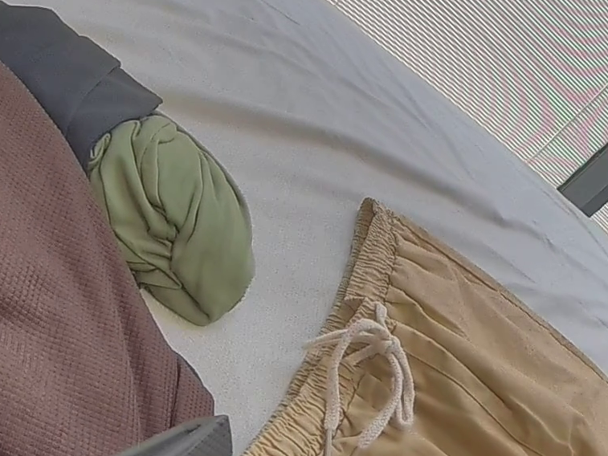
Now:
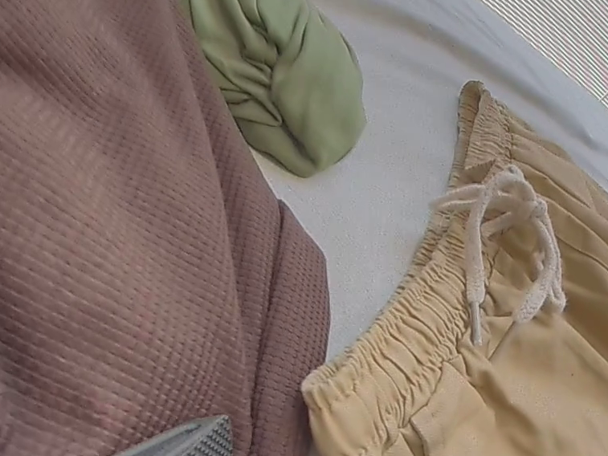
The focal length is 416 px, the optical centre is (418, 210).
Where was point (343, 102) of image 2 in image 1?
[231, 265]
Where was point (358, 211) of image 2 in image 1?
[244, 351]
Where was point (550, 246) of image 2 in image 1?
[400, 376]
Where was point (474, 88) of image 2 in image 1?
[370, 206]
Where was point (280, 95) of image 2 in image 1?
[179, 267]
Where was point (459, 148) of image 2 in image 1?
[346, 273]
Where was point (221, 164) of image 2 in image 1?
[131, 342]
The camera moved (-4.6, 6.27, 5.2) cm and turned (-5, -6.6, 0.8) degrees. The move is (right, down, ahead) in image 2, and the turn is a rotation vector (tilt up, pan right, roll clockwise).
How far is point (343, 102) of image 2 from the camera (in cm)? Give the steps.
In image 1: (231, 265)
Lens distortion: too large to triangulate
Depth by eye ≈ 18.7 cm
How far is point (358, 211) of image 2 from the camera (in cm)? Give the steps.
In image 1: (244, 351)
Lens distortion: too large to triangulate
Depth by eye ≈ 18.9 cm
